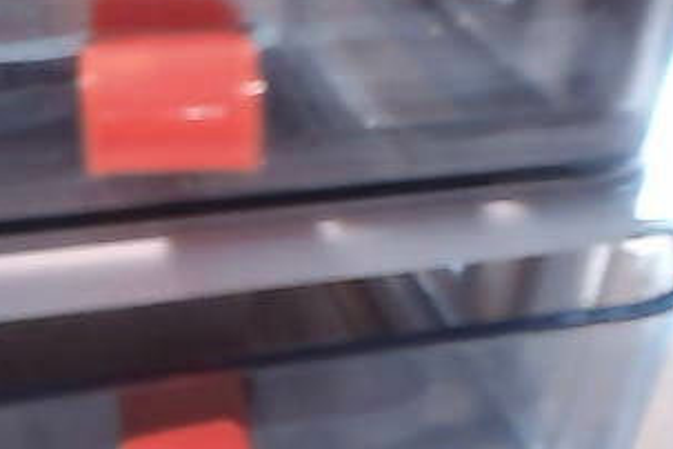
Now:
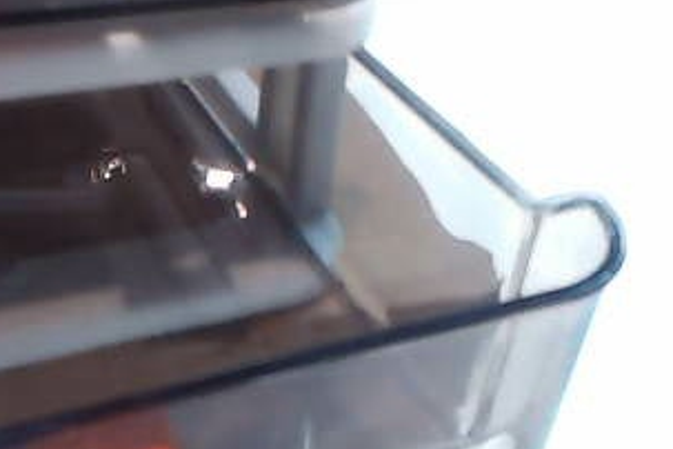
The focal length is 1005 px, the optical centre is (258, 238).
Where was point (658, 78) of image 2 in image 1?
out of view
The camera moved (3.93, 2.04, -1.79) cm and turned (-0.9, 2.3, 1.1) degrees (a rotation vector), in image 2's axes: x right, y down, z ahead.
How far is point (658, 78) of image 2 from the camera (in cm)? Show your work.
Same point in image 1: out of view, so can't triangulate
Depth by eye ≈ 50.0 cm
